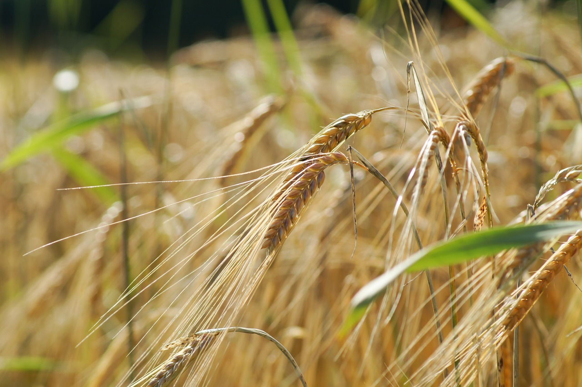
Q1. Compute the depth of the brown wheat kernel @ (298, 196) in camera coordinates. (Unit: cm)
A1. 37.2 cm

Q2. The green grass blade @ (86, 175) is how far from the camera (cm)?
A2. 68.3 cm

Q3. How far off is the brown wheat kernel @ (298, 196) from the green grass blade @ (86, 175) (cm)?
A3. 37.0 cm

